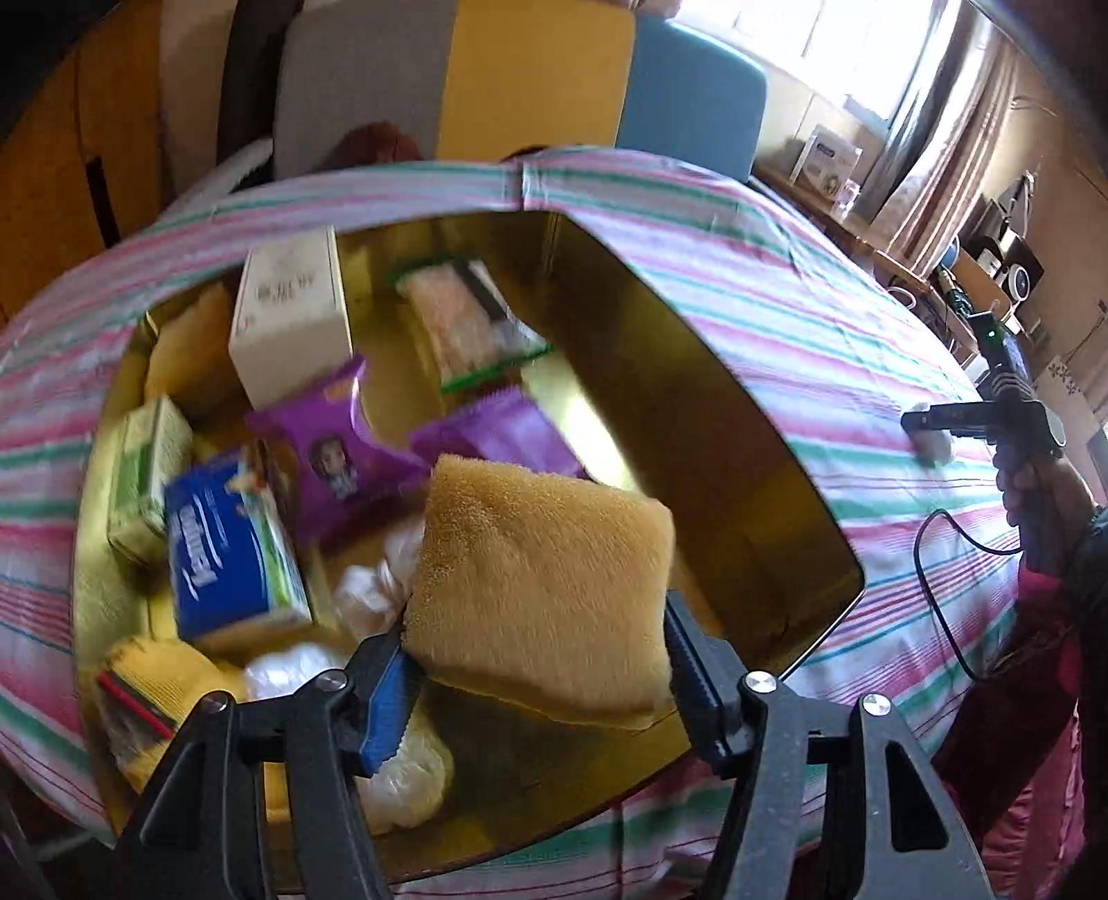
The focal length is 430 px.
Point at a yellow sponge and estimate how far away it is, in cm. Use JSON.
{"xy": [548, 589], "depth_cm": 9.2}
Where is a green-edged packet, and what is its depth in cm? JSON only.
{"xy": [471, 326], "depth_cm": 19.1}
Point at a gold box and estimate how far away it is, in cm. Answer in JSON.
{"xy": [693, 361], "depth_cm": 18.6}
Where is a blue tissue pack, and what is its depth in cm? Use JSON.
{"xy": [222, 547], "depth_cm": 11.7}
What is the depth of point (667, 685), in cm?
8.5
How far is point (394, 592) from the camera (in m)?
0.123
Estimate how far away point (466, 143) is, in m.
0.675
